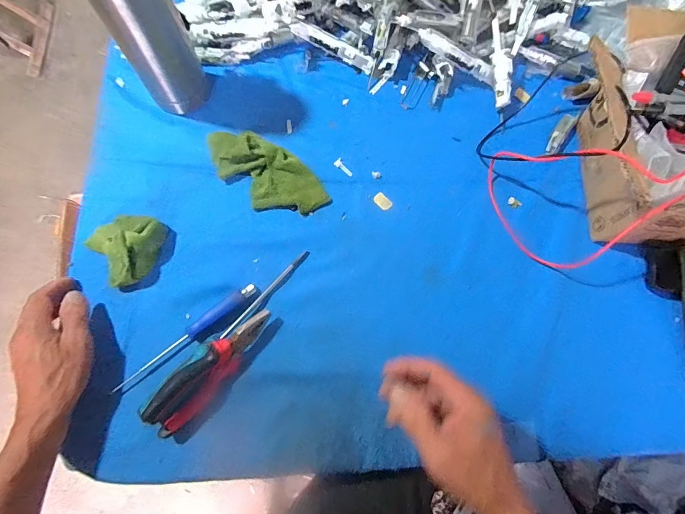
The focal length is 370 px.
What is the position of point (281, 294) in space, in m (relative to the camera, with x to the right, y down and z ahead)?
(-0.074, 0.046, 0.454)

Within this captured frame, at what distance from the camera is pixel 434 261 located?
0.470 meters

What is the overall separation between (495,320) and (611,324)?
0.141 m

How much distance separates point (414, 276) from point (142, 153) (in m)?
0.405

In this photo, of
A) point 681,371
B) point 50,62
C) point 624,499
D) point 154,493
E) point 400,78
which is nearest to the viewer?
point 681,371

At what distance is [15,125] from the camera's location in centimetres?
123.9

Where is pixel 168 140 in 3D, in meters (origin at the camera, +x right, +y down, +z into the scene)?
(-0.241, -0.161, 0.520)

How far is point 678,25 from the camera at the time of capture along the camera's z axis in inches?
16.89

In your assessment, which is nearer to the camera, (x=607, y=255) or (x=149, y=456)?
(x=149, y=456)

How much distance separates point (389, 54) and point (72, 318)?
1.715 feet

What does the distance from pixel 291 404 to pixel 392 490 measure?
0.617 ft

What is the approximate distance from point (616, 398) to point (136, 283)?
1.929 ft

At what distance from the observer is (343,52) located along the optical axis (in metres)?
0.549

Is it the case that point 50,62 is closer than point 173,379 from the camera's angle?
No

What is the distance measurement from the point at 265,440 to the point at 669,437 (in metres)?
0.461

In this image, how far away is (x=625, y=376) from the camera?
42.7 centimetres

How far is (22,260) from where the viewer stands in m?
1.147

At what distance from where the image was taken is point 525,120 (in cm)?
53.0

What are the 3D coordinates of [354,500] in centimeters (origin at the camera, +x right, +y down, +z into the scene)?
(1.5, 30.7, 45.7)

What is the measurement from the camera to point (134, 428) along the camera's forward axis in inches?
15.77

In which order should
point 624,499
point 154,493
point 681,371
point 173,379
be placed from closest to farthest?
1. point 173,379
2. point 681,371
3. point 624,499
4. point 154,493

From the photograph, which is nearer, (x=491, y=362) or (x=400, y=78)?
(x=491, y=362)

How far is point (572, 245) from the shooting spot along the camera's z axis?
47.6 centimetres
